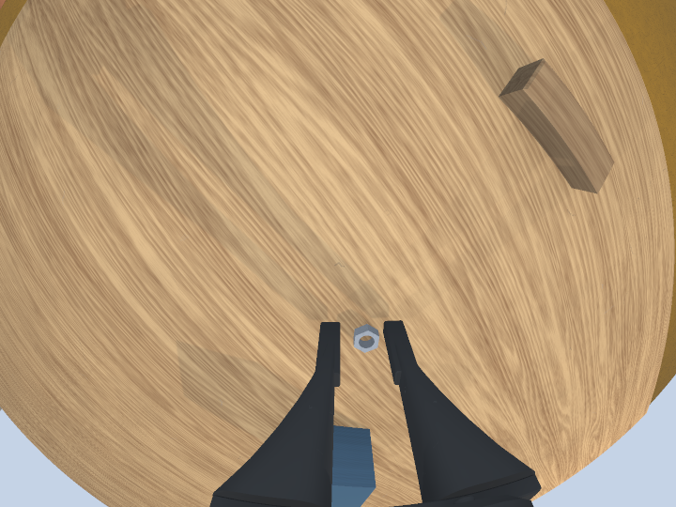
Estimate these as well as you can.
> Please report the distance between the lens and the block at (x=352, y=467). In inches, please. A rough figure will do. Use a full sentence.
The distance between the lens and the block at (x=352, y=467) is 6 inches.
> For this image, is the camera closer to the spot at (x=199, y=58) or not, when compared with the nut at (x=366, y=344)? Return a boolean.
true
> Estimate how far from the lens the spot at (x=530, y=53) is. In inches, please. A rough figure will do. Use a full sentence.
Measured from the camera, the spot at (x=530, y=53) is 4 inches away.
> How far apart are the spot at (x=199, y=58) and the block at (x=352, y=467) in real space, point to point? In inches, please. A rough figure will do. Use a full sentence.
From the spot at (x=199, y=58) to the block at (x=352, y=467) it is 10 inches.
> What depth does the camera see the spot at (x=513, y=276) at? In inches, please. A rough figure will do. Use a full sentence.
The photo places the spot at (x=513, y=276) at a depth of 6 inches.
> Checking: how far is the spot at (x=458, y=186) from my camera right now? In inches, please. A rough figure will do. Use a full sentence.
The spot at (x=458, y=186) is at a depth of 5 inches.
